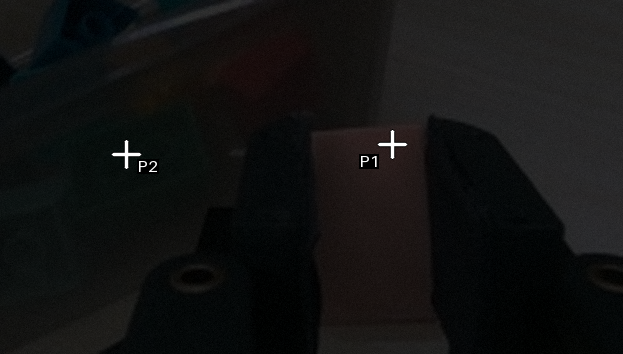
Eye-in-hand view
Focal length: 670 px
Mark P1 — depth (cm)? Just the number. 11.8
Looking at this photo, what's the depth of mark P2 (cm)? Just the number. 15.9
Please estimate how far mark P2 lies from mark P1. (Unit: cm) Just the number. 7.1
